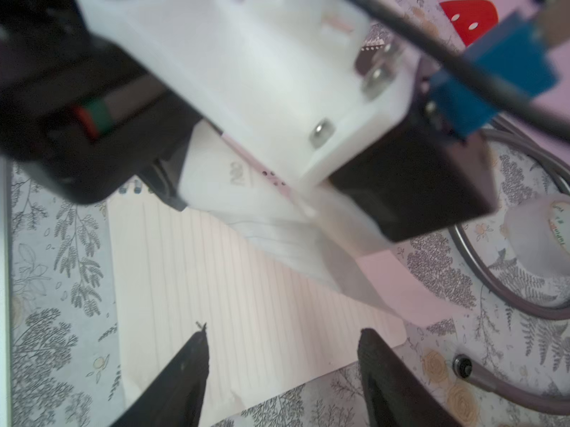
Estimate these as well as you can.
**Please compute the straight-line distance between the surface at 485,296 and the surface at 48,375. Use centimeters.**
approx. 45.4cm

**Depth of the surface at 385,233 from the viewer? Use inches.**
approx. 2.6in

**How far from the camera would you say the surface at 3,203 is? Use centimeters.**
approx. 21.5cm

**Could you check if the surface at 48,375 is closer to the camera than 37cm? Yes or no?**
yes

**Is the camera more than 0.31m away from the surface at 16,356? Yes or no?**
no

